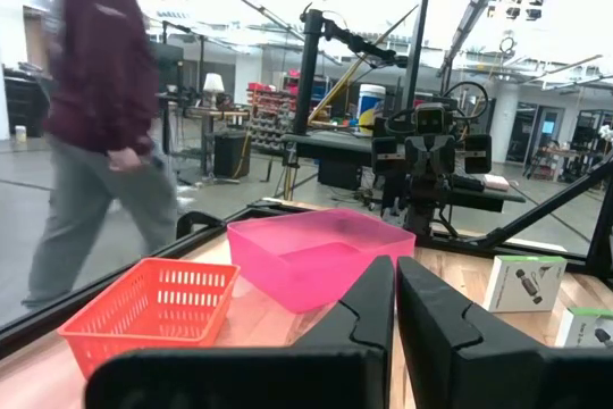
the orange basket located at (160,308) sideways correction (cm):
25.2 left
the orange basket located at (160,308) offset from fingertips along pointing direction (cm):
27.0
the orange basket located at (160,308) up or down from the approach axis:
down
